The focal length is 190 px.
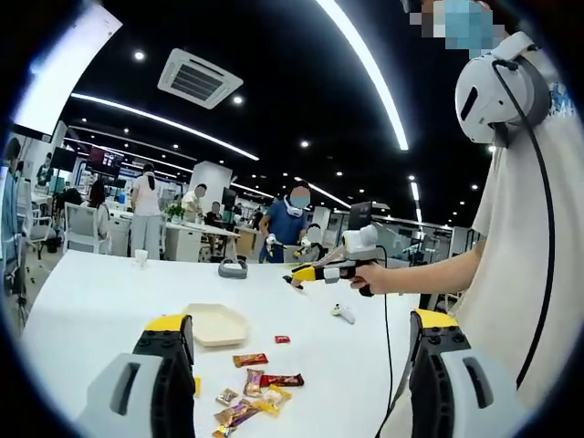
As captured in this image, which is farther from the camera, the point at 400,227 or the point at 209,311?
the point at 400,227

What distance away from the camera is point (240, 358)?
364 mm

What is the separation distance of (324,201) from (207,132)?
3893 mm

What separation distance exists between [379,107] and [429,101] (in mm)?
703

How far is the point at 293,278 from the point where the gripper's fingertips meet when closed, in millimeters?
280

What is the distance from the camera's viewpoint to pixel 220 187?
5652mm

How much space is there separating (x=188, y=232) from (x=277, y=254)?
162.7 centimetres

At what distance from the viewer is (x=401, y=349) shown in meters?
0.488

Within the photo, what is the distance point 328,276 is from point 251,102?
2.943m

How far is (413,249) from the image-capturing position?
4.836m

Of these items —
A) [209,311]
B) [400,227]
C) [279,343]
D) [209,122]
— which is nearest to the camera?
[279,343]

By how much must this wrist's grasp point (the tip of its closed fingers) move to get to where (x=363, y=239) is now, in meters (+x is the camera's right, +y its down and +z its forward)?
(0.141, -0.021, 0.265)

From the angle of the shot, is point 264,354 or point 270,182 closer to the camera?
point 264,354

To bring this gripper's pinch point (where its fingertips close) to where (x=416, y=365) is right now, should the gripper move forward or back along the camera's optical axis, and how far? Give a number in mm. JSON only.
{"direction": "back", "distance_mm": 66}

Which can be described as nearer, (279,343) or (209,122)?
(279,343)

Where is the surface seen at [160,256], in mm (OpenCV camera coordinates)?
(-1981, 454, 2241)

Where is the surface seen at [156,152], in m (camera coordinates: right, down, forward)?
(-4.582, -2.352, 4.699)

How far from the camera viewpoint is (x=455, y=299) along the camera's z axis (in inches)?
73.62

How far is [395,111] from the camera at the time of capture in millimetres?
1685

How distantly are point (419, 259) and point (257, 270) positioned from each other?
5.151 m

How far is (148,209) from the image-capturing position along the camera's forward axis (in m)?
1.716

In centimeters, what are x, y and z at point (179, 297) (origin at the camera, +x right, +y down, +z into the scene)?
(-43.6, 26.7, 57.7)

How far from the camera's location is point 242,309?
651 mm

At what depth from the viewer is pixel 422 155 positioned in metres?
2.764

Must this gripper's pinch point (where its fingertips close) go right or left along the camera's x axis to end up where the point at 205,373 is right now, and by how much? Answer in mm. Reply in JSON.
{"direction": "left", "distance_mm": 191}

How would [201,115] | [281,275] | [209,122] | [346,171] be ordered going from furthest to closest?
[346,171] → [209,122] → [201,115] → [281,275]

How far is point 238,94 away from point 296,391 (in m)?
2.993
